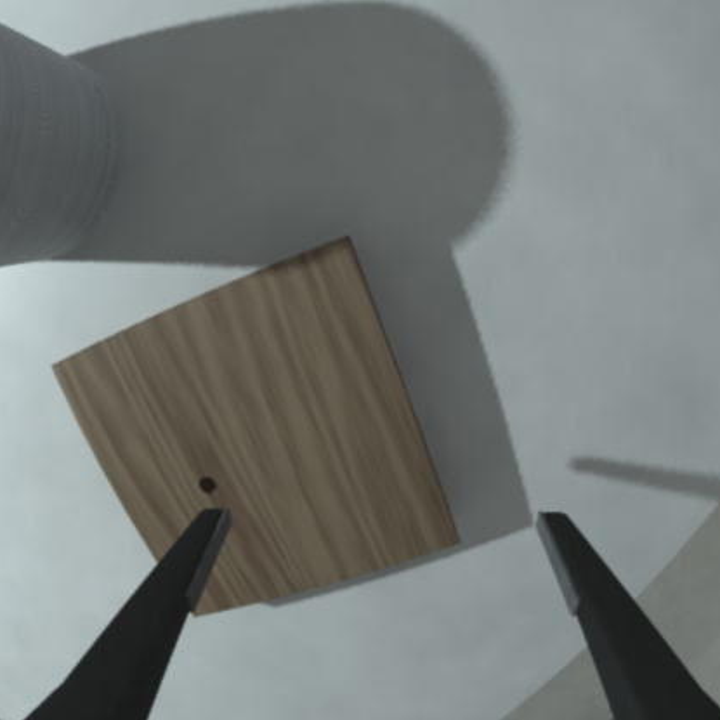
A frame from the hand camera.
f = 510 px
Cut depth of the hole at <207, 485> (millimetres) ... 5
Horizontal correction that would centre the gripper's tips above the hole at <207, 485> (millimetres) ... 63
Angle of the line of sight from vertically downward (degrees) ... 14
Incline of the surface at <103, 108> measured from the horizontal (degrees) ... 90
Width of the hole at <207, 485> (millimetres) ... 7
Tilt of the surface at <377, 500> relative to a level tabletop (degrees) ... 0
